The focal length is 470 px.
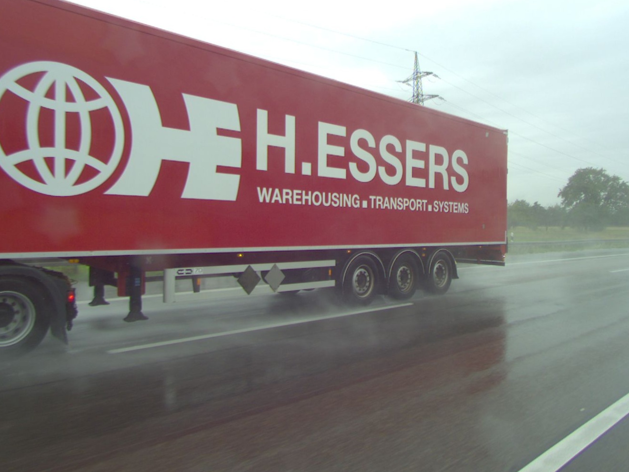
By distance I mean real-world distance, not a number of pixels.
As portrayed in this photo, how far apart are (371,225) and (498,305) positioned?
8.93ft

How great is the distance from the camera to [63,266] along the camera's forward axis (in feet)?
23.5

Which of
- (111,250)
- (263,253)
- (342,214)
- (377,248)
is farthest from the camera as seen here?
(377,248)

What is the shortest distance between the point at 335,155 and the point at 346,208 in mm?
937

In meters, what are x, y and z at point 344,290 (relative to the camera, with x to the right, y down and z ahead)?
(0.53, 0.91, 8.25)

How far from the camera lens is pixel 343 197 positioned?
8.47 metres

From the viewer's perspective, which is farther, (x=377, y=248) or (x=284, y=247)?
(x=377, y=248)

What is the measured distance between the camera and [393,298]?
957 centimetres

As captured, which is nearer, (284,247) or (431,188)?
(284,247)

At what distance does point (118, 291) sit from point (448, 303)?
5.76 meters

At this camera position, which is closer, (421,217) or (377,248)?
(377,248)

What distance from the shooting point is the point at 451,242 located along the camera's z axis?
425 inches

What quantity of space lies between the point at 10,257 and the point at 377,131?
642 centimetres

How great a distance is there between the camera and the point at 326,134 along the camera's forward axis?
819 centimetres

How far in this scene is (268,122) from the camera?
735cm

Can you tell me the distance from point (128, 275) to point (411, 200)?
18.6ft

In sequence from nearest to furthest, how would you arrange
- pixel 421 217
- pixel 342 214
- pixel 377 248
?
pixel 342 214 → pixel 377 248 → pixel 421 217

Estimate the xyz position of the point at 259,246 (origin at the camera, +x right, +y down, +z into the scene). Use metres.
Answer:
(-0.85, 0.15, 7.23)

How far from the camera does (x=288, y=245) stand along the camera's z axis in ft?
25.0

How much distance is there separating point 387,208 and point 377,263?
107cm

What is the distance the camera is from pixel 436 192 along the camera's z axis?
10.4 meters

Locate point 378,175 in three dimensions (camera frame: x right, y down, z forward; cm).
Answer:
(124, -112, 913)

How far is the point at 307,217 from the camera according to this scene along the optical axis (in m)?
7.98
